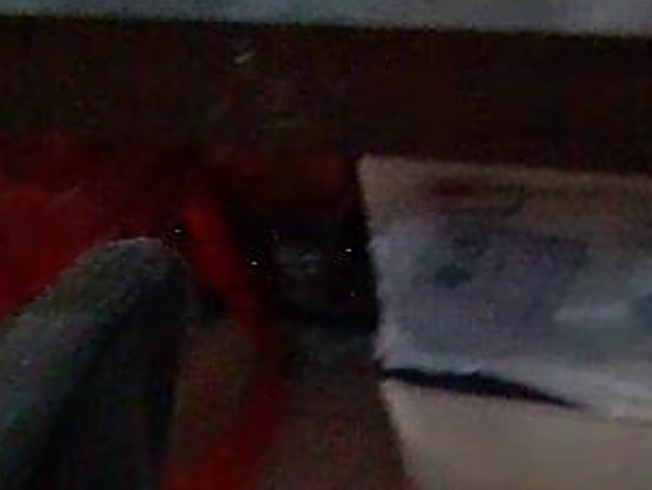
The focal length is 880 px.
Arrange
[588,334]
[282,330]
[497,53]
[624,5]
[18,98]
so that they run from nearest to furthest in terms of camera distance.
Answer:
[624,5], [497,53], [18,98], [588,334], [282,330]

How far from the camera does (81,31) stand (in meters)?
0.334

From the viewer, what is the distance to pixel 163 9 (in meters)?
0.283

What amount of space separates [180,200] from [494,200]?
0.294 meters

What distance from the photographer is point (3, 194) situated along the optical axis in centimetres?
61.6

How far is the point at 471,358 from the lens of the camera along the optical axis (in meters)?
0.717

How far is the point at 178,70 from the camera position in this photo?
1.103ft

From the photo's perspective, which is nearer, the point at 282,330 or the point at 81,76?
the point at 81,76

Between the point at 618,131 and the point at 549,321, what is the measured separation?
1.438ft

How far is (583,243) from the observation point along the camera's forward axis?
30.38 inches

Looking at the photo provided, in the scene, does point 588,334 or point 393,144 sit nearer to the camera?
point 393,144

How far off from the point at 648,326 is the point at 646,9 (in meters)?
0.512

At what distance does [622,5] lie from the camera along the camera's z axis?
243 millimetres

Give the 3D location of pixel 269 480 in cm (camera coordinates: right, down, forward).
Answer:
(-5.9, 25.3, 95.3)

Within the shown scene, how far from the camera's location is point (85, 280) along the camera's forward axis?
89mm

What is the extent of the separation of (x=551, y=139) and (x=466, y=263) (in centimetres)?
47.1

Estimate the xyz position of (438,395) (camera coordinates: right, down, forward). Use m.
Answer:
(0.098, 0.130, 0.753)

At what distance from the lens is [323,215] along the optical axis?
3.242ft

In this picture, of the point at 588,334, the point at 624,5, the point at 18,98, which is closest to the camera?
the point at 624,5

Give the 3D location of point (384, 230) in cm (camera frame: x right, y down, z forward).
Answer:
(5.7, -1.4, 83.9)

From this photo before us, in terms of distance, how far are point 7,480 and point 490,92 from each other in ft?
0.871

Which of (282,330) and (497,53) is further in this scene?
(282,330)
